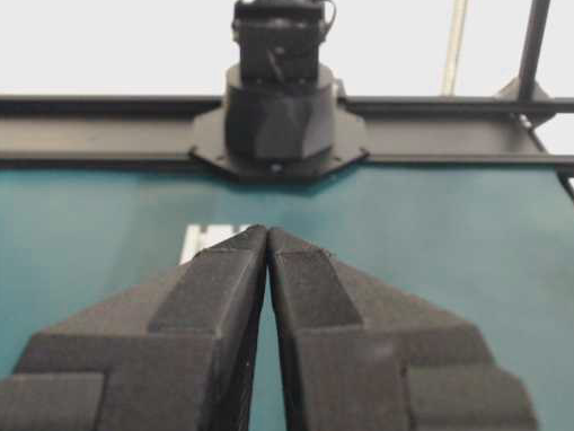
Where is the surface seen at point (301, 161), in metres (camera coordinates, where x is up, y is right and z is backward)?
(0.058, 0.016, -0.771)

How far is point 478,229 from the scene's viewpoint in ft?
2.266

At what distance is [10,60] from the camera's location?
1082 mm

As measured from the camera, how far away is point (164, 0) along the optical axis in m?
1.041

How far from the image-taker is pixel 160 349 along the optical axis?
0.303 ft

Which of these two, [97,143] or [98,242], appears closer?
[98,242]

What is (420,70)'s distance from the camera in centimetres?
113.7

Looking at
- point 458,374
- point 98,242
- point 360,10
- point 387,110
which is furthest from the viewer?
point 360,10

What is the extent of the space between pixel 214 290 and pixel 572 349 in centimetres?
49.7

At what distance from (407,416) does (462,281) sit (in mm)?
558

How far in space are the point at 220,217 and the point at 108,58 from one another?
497 millimetres

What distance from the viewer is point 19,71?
43.06 inches

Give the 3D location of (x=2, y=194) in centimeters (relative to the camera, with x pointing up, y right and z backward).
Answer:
(2.1, -29.2, -73.6)

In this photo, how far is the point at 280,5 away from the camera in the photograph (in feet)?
2.195

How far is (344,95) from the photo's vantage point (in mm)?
940

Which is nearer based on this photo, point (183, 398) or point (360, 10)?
point (183, 398)

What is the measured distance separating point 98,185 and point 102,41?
39.9cm

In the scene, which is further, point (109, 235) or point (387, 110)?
point (387, 110)

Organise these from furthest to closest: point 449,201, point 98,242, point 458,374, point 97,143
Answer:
point 97,143 > point 449,201 > point 98,242 > point 458,374

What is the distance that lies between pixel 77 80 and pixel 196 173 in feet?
1.396

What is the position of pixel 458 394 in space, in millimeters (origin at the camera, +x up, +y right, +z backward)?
(-20, 19, -79)

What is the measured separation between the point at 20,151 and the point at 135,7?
1.151 feet

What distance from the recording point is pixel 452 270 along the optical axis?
63.2 centimetres
